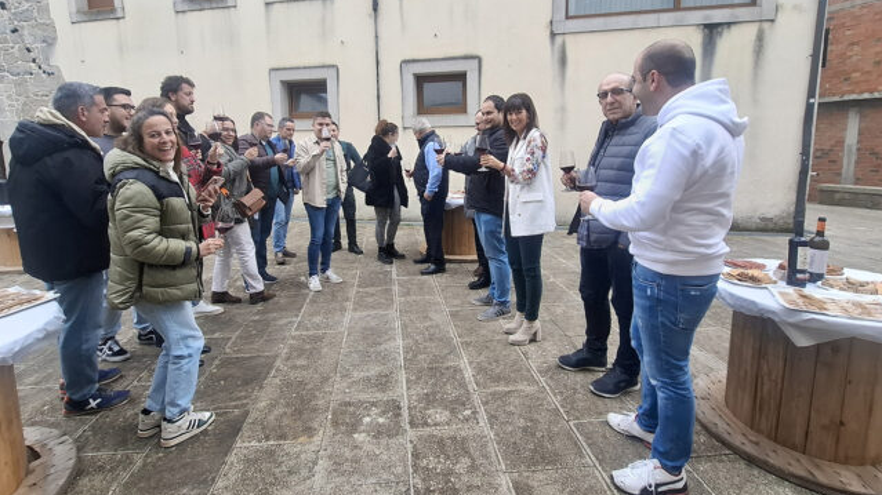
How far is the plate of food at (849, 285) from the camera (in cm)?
233.8
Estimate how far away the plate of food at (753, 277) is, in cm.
236.5
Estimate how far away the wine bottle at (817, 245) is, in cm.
238.9
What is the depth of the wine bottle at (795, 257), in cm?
237.3
